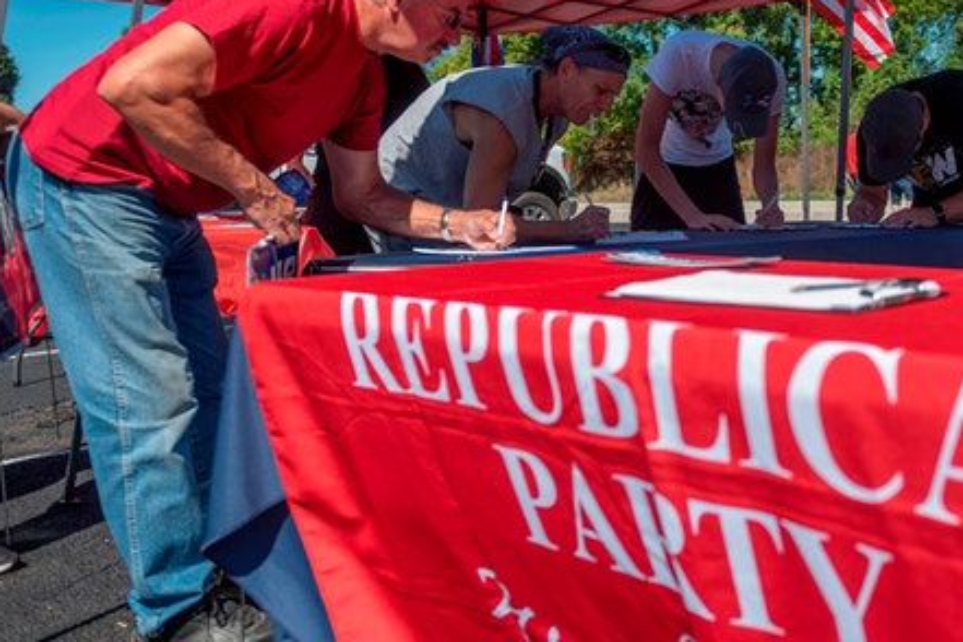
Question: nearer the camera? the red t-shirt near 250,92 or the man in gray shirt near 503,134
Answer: the red t-shirt

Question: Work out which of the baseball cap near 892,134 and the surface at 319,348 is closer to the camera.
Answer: the surface at 319,348

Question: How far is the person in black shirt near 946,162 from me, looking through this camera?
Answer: ~3.70 meters

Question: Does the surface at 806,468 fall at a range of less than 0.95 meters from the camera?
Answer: no

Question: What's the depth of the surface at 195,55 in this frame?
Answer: ~2.33 meters

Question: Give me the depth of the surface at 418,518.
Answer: ~2.17 meters

